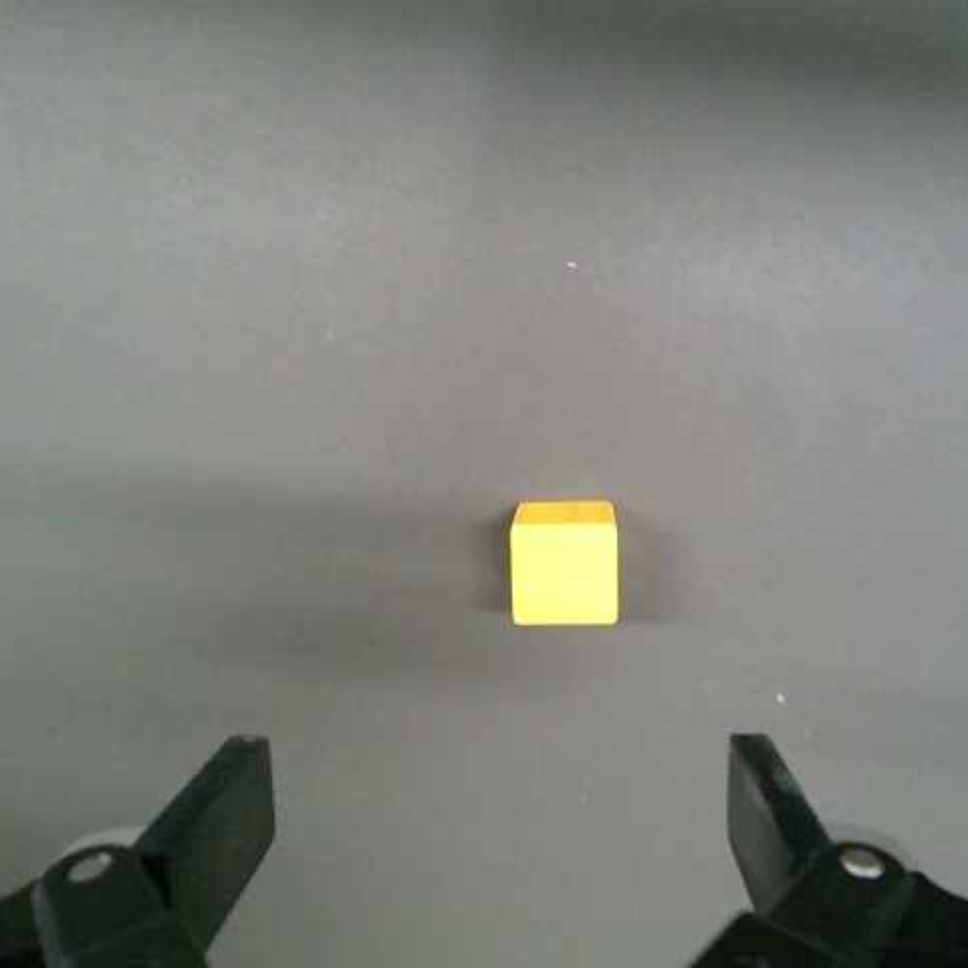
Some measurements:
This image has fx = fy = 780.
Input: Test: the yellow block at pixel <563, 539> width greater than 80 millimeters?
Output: no
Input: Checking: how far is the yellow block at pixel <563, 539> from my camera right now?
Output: The depth is 367 millimeters.
